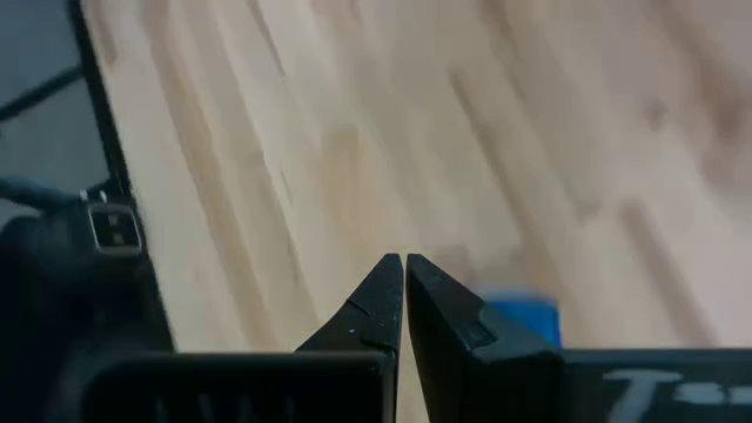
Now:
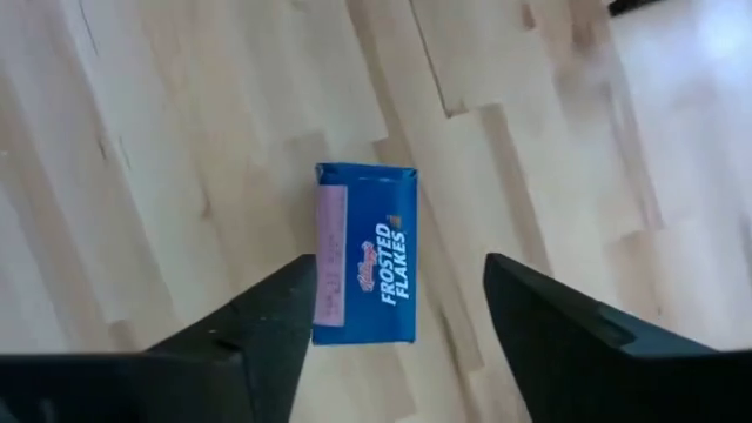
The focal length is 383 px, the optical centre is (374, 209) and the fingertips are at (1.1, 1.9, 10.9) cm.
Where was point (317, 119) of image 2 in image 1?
[454, 231]
